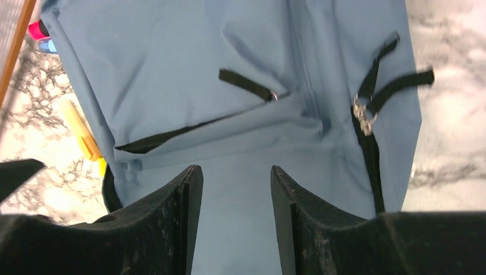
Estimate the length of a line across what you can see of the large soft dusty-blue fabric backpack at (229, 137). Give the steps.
True size ~ 32.9 cm
Edges: (94, 137), (416, 137)
Size in pixels = 416 - 94 = 322 px
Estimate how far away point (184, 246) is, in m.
0.10
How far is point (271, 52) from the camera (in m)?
0.18
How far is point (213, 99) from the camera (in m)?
0.22
